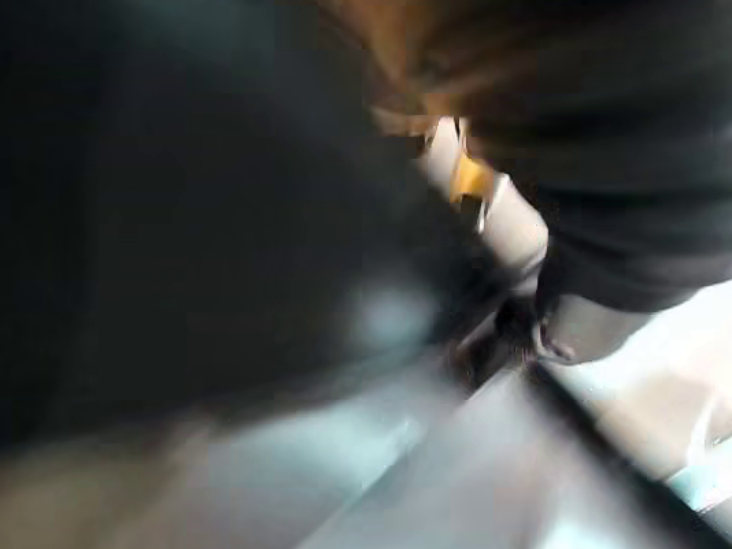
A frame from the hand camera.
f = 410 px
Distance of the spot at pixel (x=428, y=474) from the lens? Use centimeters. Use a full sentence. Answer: Looking through the camera, the spot at pixel (x=428, y=474) is about 12.4 centimeters away.
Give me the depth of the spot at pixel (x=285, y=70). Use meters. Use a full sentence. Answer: From the lens, the spot at pixel (x=285, y=70) is about 0.069 meters away.
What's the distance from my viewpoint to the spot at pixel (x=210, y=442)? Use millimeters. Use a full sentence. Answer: The camera sees the spot at pixel (x=210, y=442) at a depth of 93 millimeters.
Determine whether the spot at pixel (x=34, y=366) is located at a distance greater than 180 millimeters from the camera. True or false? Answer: False.
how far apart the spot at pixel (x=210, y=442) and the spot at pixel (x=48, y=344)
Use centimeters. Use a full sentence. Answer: Measured in 3D, the distance from the spot at pixel (x=210, y=442) to the spot at pixel (x=48, y=344) is 3.8 centimeters.
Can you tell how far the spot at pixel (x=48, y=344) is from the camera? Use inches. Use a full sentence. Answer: The depth of the spot at pixel (x=48, y=344) is 3.1 inches.
